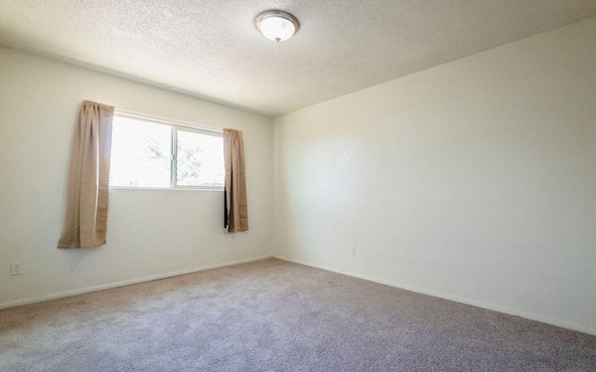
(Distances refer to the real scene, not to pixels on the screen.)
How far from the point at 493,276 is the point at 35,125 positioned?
4816 millimetres

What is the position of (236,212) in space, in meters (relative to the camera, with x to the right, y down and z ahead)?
(-0.97, 0.42, 4.35)

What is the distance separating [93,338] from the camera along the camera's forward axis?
2057 mm

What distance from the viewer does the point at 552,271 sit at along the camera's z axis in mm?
2283

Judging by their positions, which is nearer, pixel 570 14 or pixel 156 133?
pixel 570 14

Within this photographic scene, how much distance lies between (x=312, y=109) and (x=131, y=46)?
2527 millimetres

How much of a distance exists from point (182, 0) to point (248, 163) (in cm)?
280

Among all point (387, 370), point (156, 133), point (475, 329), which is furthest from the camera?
point (156, 133)

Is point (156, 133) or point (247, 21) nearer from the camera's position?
point (247, 21)

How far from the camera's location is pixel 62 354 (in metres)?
1.84

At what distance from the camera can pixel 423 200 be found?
10.2 feet

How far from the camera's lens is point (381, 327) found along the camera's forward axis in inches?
87.4

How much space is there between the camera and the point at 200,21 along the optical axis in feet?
7.62

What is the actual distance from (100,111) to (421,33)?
11.4 ft

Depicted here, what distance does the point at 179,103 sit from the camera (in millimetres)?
3919

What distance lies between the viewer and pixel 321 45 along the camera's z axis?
267cm

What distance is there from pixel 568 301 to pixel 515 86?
1912 millimetres

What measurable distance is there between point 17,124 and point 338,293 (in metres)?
3.72

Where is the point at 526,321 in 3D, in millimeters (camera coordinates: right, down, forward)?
(1964, 1166, 2300)

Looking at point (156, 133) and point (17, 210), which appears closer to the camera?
point (17, 210)

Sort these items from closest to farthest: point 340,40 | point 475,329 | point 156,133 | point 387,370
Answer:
point 387,370, point 475,329, point 340,40, point 156,133

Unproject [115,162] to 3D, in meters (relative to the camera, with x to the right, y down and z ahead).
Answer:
(-2.21, -0.28, 3.37)

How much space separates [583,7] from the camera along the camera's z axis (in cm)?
209
